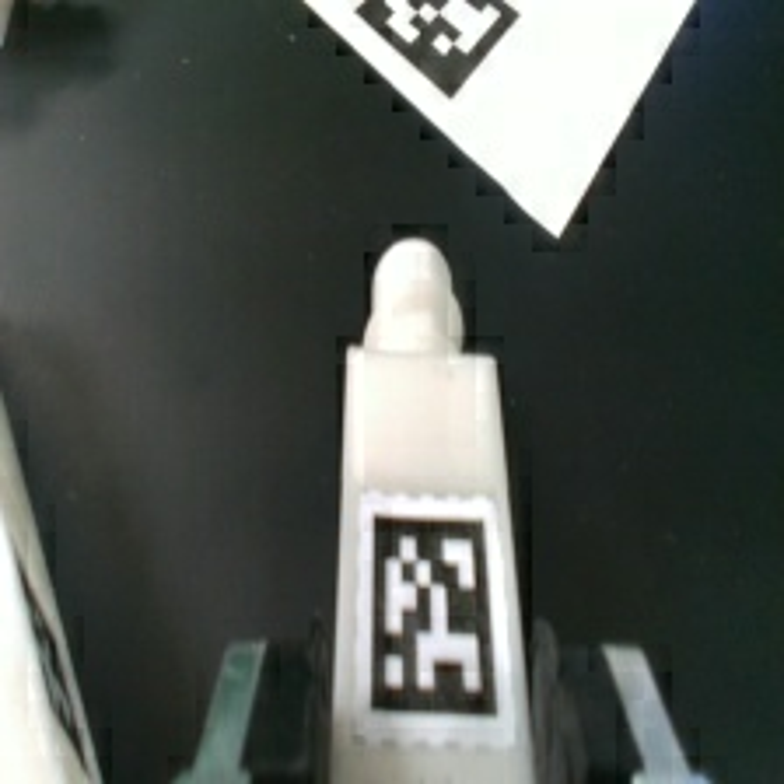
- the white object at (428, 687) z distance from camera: 0.081 metres
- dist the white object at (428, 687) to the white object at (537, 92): 0.155 metres
